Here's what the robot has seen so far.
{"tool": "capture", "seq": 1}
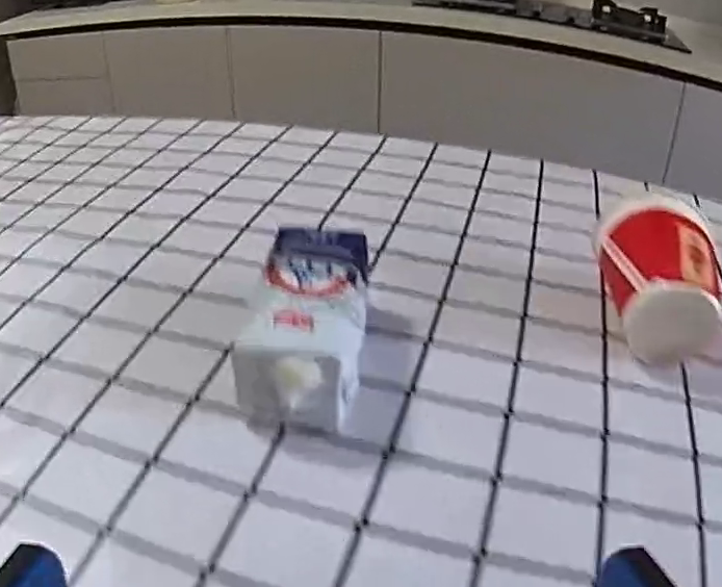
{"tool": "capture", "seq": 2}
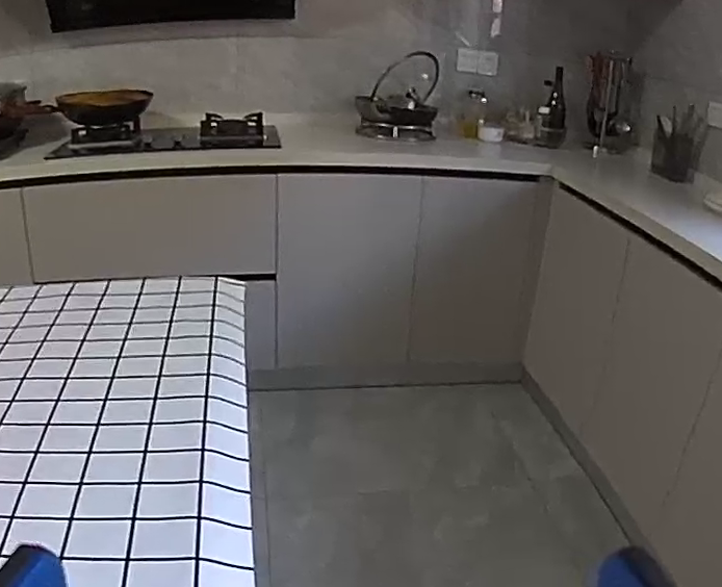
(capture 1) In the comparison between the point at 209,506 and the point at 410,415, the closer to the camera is the point at 209,506.
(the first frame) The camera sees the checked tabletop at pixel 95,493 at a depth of 22cm.
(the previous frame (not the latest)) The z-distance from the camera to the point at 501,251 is 38cm.
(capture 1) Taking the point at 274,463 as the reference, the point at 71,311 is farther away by 8cm.
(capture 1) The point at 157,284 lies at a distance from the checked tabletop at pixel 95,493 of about 14cm.
